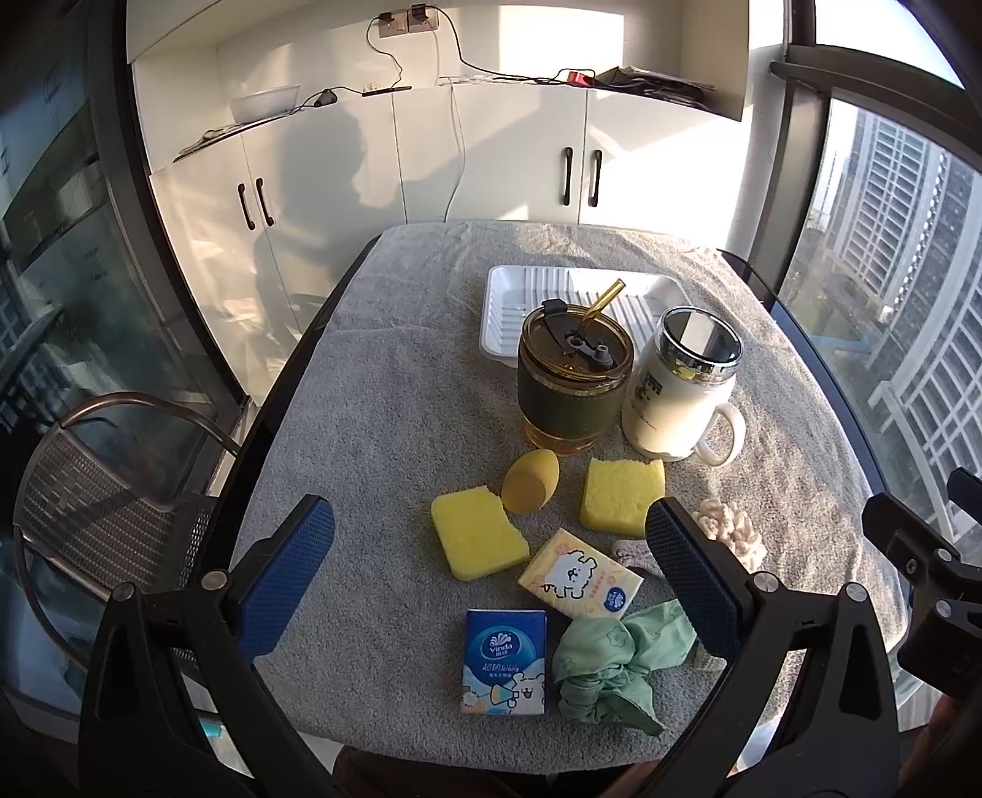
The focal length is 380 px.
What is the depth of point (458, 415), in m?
0.365
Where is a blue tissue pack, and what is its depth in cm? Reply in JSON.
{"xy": [502, 641], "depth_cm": 20.1}
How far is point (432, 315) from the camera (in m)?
0.479
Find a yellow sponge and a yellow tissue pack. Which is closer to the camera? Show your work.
Yellow sponge: pixel (479, 541), depth ≈ 25.2 cm
Yellow tissue pack: pixel (577, 580), depth ≈ 22.8 cm
Depths: 22.8 < 25.2
Closer: yellow tissue pack
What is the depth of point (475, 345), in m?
0.435
